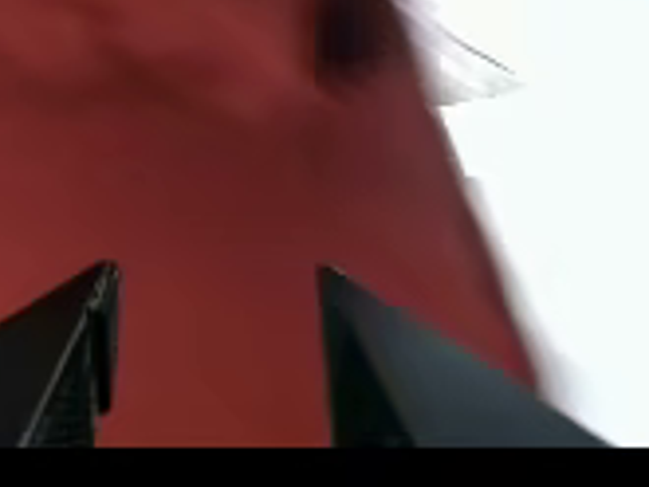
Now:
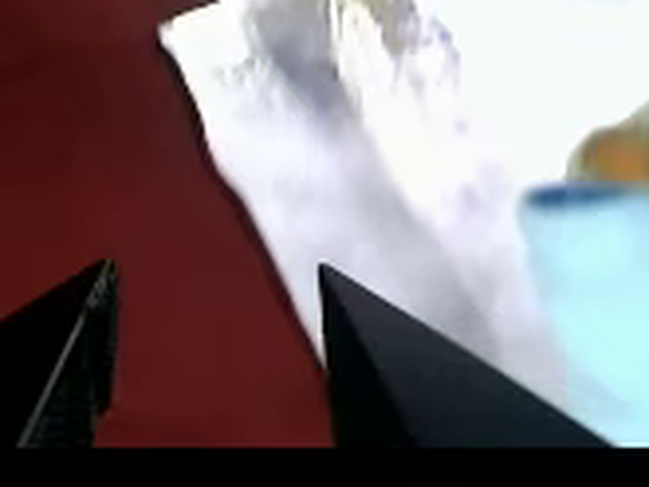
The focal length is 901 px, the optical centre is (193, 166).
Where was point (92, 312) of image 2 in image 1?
on the gripper
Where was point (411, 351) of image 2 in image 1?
on the gripper
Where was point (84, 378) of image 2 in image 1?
on the gripper
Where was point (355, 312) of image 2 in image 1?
on the gripper
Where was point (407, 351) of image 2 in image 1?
on the gripper
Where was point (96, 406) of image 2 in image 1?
on the gripper
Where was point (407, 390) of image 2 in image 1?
on the gripper
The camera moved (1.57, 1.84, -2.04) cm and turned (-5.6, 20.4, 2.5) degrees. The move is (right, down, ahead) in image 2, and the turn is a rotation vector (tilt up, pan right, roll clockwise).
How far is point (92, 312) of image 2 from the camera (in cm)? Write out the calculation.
In image 1: it moves with the camera, so can't triangulate
Depth: about 14.3 cm
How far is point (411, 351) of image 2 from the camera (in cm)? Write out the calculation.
In image 1: it moves with the camera, so can't triangulate
Depth: about 12.5 cm
